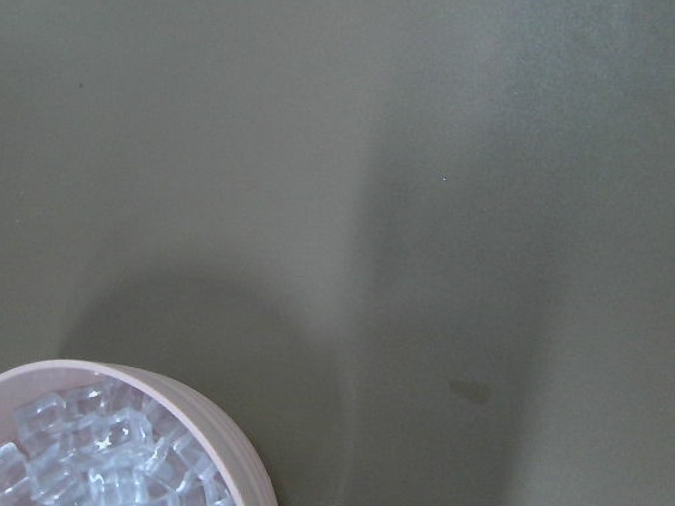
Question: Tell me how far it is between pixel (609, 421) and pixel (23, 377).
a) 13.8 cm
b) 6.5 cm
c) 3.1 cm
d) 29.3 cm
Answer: d

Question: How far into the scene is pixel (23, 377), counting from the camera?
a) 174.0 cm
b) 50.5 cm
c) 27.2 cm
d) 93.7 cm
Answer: c

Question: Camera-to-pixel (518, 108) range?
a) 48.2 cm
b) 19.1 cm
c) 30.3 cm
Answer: c

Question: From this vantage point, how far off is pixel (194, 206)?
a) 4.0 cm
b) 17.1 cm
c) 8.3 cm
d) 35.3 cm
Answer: d

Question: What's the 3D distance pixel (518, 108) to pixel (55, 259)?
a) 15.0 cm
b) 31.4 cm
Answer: b

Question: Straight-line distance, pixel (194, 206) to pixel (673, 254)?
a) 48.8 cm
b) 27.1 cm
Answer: b

